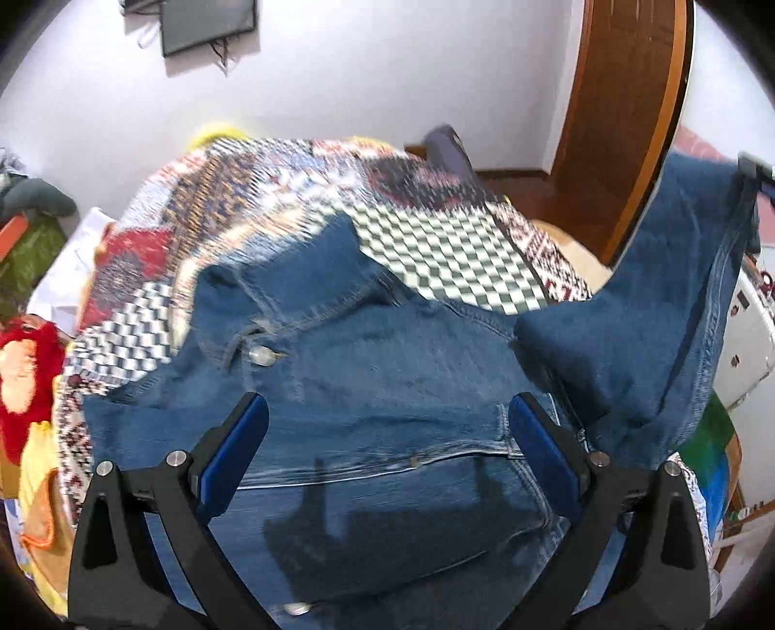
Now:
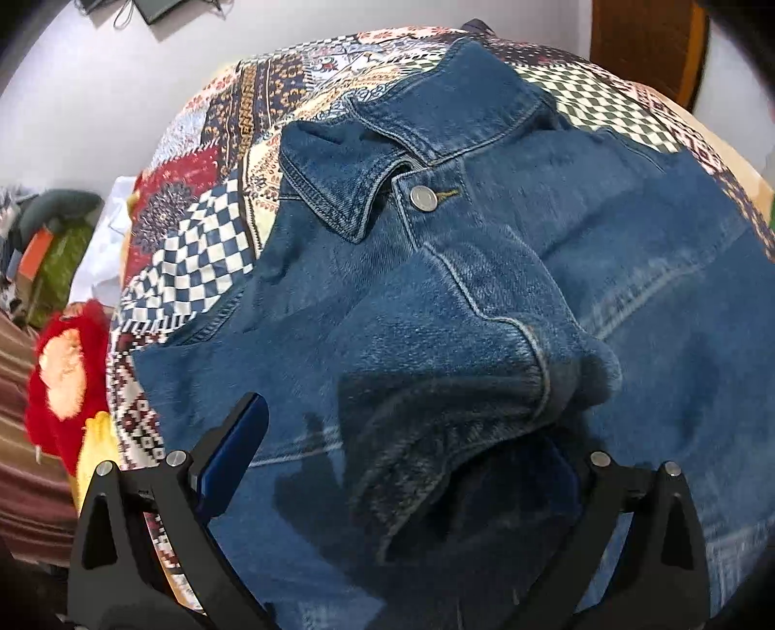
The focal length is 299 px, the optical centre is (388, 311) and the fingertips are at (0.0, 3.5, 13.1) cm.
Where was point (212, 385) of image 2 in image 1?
[131, 436]
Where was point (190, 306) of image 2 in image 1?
[124, 372]
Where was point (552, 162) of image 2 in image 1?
[366, 338]
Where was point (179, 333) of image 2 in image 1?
[114, 391]
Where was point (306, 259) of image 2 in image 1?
[196, 373]
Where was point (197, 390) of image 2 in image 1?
[121, 435]
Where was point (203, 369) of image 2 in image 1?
[126, 423]
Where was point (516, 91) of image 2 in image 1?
[355, 274]
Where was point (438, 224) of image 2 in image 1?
[267, 377]
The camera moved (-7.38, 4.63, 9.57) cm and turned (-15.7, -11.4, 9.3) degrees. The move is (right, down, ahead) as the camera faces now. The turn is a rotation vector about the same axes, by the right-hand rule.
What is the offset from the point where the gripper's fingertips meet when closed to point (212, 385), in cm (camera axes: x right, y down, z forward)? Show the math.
Same point in image 1: (131, 436)
Lens distortion: too large to triangulate
Depth ≈ 17.6 cm
Right of the camera ≈ -12.2 cm
Down from the camera ≈ 5.1 cm
Offset = (right, down, depth) − fingertips = (-12.2, 5.1, 17.6) − (0.0, 3.5, 13.1) = (-12.2, 1.6, 4.5) cm
Between the fingers? no
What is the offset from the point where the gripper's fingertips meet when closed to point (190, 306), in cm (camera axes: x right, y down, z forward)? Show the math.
Same point in image 1: (124, 372)
Lens distortion: too large to triangulate
Depth ≈ 22.1 cm
Right of the camera ≈ -17.4 cm
Down from the camera ≈ -0.5 cm
Offset = (right, down, depth) − fingertips = (-17.4, -0.5, 22.1) − (0.0, 3.5, 13.1) = (-17.4, -4.0, 9.0) cm
Between the fingers? no
